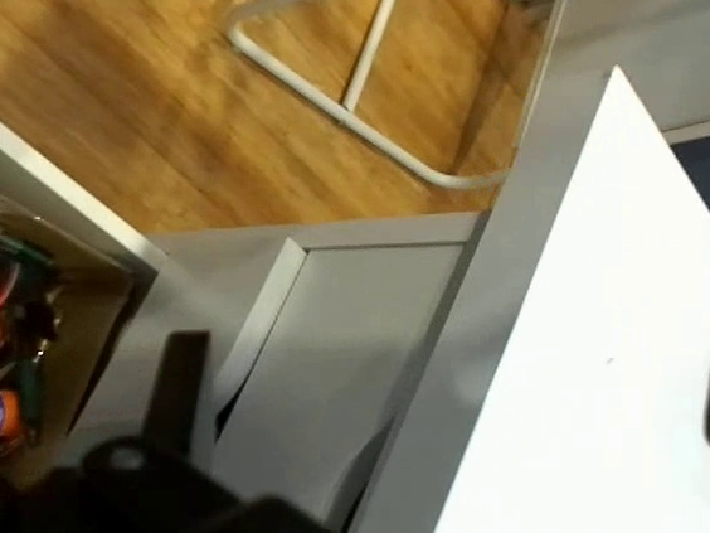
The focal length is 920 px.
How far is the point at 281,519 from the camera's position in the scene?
0.315 feet

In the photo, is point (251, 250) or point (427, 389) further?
point (251, 250)

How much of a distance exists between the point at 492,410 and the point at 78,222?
29.6 cm

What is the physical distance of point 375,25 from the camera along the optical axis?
132.2 centimetres

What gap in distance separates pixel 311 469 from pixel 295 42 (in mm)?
940

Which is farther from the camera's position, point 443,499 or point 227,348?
point 227,348

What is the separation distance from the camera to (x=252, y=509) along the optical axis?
0.097 meters

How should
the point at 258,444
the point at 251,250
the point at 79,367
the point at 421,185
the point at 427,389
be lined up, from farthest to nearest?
1. the point at 421,185
2. the point at 79,367
3. the point at 251,250
4. the point at 258,444
5. the point at 427,389

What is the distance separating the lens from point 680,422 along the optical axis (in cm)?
43.6

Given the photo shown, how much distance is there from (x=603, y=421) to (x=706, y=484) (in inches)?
3.92

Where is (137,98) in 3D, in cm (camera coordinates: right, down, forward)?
(-25.7, -19.8, 107.3)

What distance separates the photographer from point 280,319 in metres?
0.462

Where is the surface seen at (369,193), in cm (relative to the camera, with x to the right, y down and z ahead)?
(1.9, -10.6, 134.4)

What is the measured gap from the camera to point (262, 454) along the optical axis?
1.350 ft

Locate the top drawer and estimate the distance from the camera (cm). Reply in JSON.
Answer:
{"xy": [344, 344], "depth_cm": 41.9}

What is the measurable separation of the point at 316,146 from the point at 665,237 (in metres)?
0.878

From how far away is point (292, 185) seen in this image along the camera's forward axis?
123.9cm

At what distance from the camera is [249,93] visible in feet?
3.907
